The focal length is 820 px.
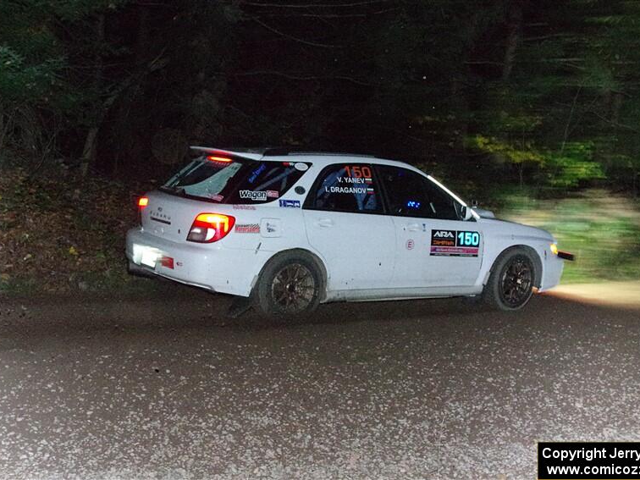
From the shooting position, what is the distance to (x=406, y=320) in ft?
27.4

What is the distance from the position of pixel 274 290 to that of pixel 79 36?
28.5 ft

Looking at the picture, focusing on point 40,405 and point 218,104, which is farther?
point 218,104

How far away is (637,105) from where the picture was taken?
13122 mm

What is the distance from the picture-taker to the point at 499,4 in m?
16.1

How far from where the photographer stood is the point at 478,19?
1604 centimetres

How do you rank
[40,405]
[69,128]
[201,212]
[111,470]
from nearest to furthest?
[111,470] → [40,405] → [201,212] → [69,128]

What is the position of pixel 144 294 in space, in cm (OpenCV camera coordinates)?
(-194, 60, 903)

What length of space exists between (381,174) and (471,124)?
326 inches

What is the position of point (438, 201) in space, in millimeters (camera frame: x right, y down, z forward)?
(1280, -410, 8752)

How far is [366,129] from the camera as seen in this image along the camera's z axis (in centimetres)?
1811

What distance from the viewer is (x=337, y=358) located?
6838mm

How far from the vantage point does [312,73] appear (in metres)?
17.4

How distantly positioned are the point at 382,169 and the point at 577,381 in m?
3.05

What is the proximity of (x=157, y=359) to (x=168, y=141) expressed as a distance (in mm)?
11025

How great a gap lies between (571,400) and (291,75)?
12.4 meters

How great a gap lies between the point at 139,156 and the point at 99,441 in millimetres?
13448

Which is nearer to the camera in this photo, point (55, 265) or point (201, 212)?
point (201, 212)

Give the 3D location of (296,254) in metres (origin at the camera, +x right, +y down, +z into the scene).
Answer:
(-0.22, 0.14, 7.81)

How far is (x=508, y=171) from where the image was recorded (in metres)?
16.2

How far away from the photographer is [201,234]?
24.5 ft

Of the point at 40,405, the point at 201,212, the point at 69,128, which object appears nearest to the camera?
the point at 40,405

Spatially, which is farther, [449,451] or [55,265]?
[55,265]
